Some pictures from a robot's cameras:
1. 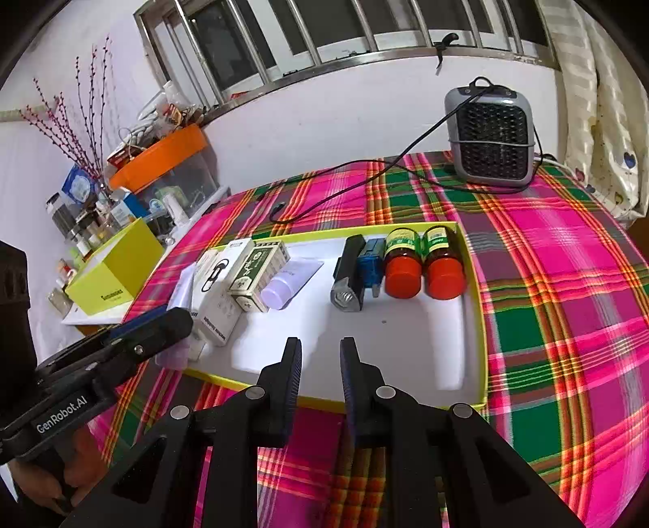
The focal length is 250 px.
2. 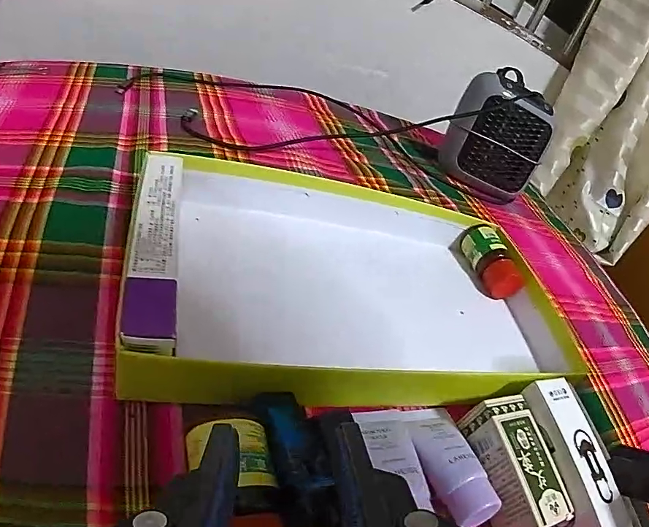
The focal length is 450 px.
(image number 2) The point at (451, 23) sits 0.713m from the camera.
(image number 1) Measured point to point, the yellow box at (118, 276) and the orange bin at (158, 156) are 0.292m apart.
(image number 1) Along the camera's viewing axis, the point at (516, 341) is 0.131m out.
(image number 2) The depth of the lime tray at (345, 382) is 0.188m.
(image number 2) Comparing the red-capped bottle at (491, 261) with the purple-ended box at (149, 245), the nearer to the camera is the purple-ended box.
